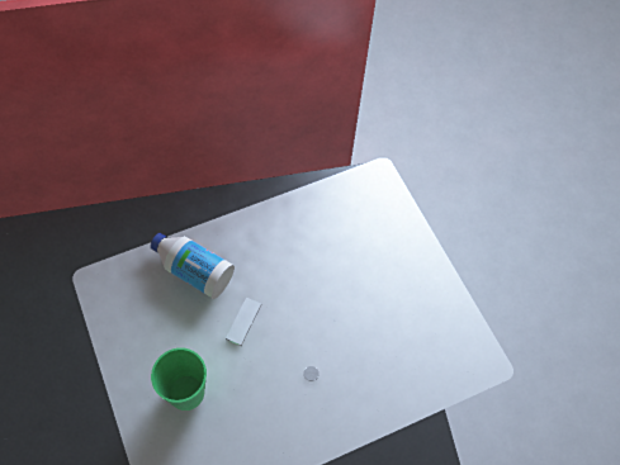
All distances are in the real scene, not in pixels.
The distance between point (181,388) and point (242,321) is 5.4 inches.
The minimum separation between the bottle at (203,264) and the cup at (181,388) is 4.5 inches.
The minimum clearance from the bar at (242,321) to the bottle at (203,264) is 1.5 inches.
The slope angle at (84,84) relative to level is 90°.
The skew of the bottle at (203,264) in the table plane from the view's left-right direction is 31°.
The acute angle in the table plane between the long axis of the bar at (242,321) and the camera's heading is 20°.
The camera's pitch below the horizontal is 63°.
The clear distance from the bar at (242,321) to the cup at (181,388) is 2.8 inches.
